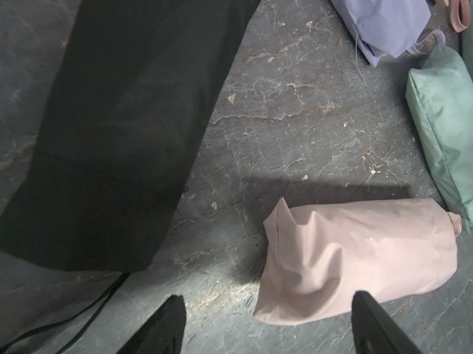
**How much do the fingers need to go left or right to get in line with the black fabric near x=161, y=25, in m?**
0.048 m left

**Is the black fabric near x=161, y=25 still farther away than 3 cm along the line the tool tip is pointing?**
yes

